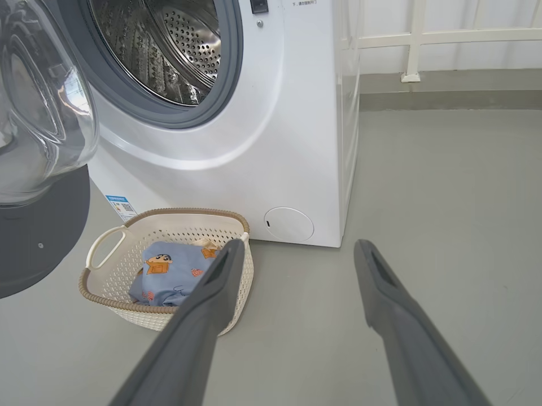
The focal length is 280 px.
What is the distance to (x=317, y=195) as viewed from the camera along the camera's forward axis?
0.49m

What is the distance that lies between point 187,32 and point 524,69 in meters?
1.19

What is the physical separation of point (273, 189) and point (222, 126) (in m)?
0.14

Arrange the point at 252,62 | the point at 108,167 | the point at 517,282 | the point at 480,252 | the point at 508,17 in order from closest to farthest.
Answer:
the point at 252,62
the point at 517,282
the point at 480,252
the point at 108,167
the point at 508,17

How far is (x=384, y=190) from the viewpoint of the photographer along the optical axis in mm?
704

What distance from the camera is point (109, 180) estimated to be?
2.119ft

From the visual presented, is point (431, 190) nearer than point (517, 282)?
No

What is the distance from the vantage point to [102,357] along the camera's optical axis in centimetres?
52.0

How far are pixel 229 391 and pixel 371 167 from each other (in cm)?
63.7

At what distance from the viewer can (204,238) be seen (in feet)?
2.00

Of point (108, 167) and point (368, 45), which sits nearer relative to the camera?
point (108, 167)

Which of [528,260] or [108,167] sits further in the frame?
[108,167]

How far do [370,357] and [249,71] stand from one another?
469 millimetres

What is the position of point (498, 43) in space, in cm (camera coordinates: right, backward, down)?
(83.0, -93.2, -58.7)

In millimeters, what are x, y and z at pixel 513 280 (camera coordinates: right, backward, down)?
(437, -464, 140)

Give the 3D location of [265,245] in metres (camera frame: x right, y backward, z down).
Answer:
(-0.011, -0.643, 0.098)

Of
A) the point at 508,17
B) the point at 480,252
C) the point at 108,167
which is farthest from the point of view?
the point at 508,17

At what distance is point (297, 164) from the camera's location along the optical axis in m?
0.46

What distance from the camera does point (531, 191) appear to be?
60.6cm

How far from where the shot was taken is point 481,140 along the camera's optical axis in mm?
789

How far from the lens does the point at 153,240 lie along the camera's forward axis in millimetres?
624

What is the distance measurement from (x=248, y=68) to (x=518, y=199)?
0.67 meters

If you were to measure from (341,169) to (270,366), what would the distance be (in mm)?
343
